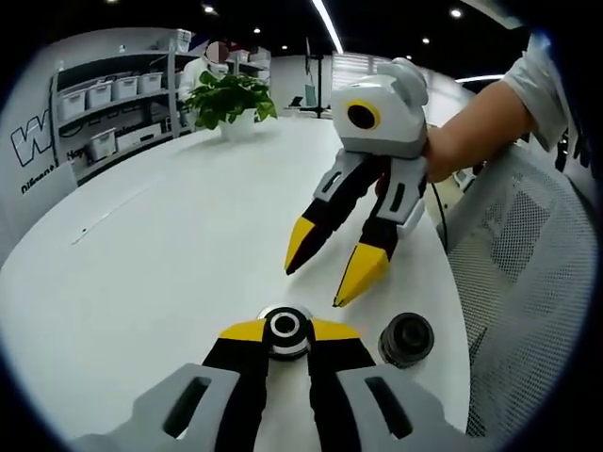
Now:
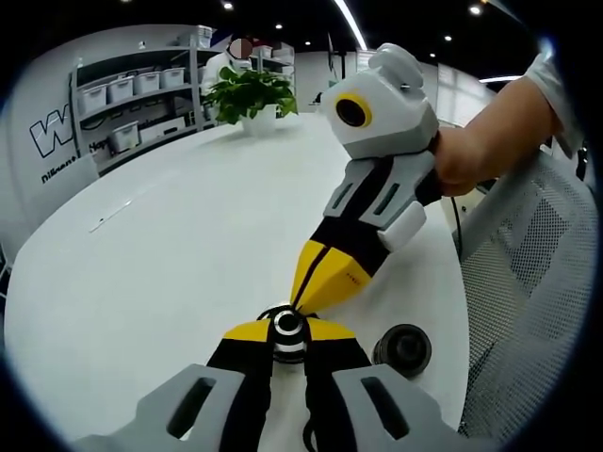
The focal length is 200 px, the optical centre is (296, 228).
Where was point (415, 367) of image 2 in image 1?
[421, 351]
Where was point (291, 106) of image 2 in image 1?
[270, 111]
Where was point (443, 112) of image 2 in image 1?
hidden
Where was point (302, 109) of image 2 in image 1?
[280, 113]
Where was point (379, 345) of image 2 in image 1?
[385, 333]
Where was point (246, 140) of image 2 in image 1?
[225, 145]
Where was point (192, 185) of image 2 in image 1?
[176, 192]
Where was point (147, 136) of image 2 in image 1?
[124, 143]
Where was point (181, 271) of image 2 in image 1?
[175, 280]
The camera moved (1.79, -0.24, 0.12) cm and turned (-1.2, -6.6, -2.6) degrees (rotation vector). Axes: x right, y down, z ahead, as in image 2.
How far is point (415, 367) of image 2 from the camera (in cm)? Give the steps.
Same point in image 1: (421, 351)
Lens distortion: too large to triangulate
Depth by eye ~ 9.0 cm
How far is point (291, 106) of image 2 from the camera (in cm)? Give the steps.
Same point in image 1: (270, 111)
Lens distortion: too large to triangulate
Depth by eye ~ 64.1 cm
